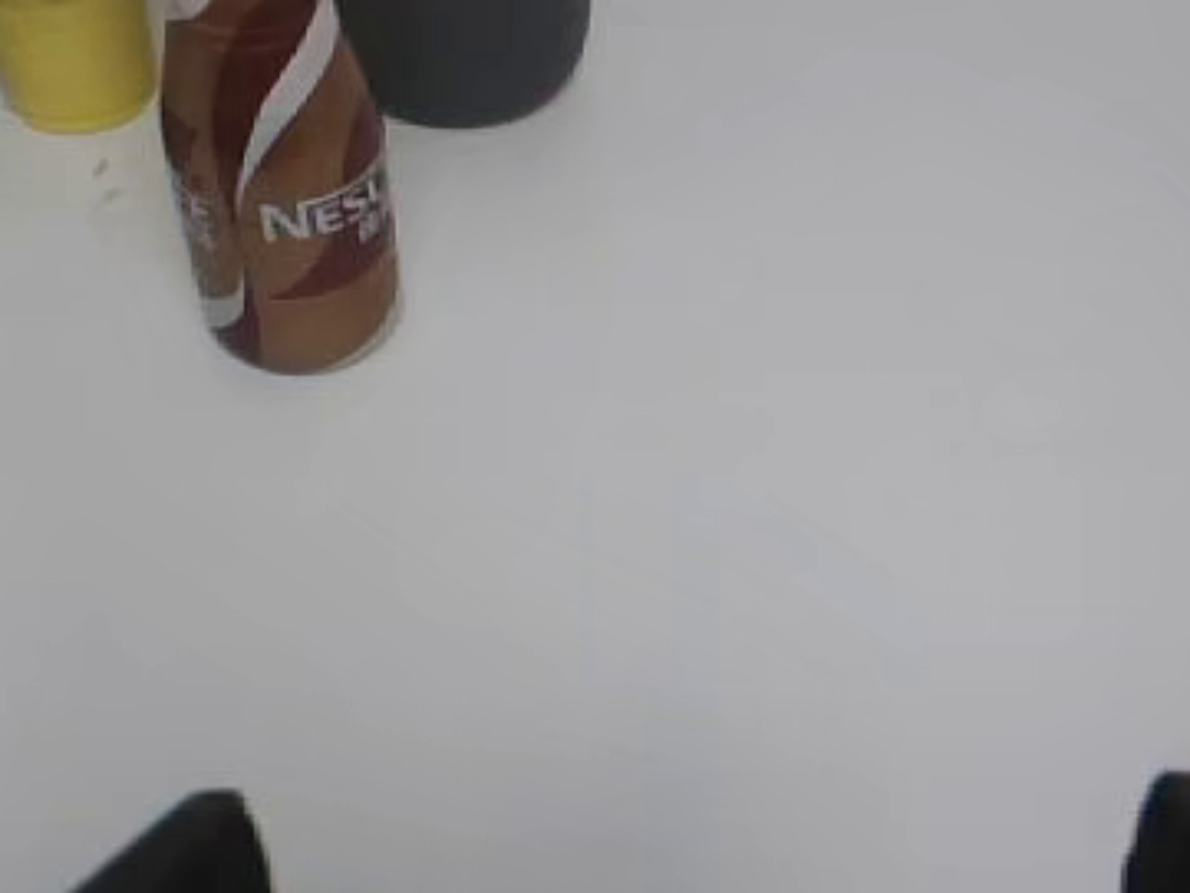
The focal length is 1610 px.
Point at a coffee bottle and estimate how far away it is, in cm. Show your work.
Pixel: (268, 107)
Edges: (164, 120), (365, 86)
Apparent size = √((365 - 164)² + (120 - 86)²) = 204 px
True size ≈ 4.9 cm
Depth = focal length × true size / apparent size = 1610 × 4.9 / 204 = 38.7 cm
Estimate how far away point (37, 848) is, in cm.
36.9
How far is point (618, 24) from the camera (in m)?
0.569
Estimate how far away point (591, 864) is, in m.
0.376
